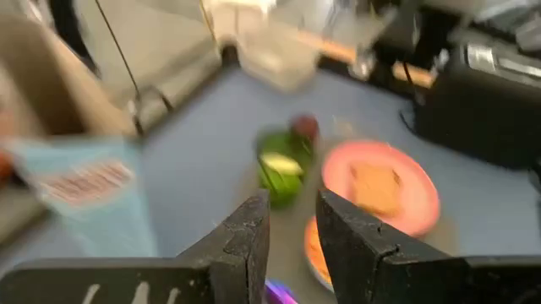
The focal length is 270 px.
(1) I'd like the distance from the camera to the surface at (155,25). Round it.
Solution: About 253 centimetres
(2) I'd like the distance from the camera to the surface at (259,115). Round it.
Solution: About 62 centimetres
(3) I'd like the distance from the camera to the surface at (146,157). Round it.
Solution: About 50 centimetres
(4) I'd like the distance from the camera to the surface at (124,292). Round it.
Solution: About 4 centimetres
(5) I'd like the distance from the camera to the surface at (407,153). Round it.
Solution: About 58 centimetres
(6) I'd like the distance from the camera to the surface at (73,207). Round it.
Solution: About 17 centimetres
